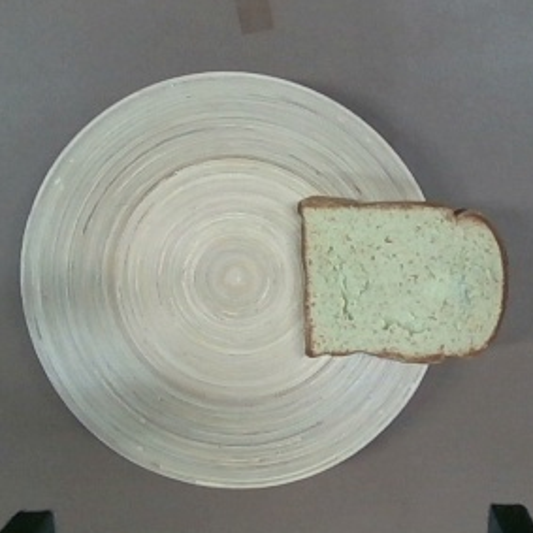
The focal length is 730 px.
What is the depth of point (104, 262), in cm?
53.5
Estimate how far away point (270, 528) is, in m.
0.587
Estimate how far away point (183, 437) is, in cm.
54.4
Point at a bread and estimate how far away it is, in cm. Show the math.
Pixel: (405, 279)
Opposite edges: (304, 276), (505, 287)
Apparent span = sqrt((505 - 304)**2 + (287 - 276)**2) = 201 px
Actual span ~ 14.0 cm
Depth = focal length * actual span / apparent span = 730 * 14.0 / 201 = 50.8 cm
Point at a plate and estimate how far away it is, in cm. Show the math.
Pixel: (159, 270)
Opposite edges: (217, 73), (226, 486)
Apparent span = sqrt((226 - 217)**2 + (486 - 73)**2) = 413 px
Actual span ~ 29.8 cm
Depth = focal length * actual span / apparent span = 730 * 29.8 / 413 = 52.7 cm
